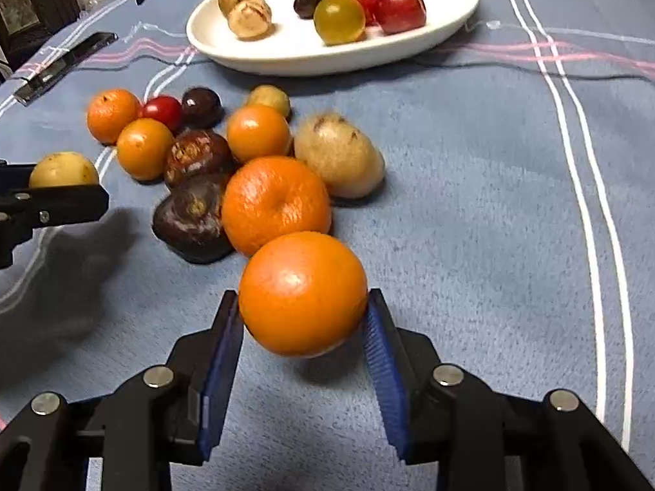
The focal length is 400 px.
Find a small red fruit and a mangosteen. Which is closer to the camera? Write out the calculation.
Small red fruit: pixel (161, 107), depth ~ 25.2 cm
Mangosteen: pixel (187, 220), depth ~ 17.9 cm
Comparison: 17.9 < 25.2
Closer: mangosteen
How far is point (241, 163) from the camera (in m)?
0.215
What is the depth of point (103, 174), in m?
0.254
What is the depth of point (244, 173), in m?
0.161
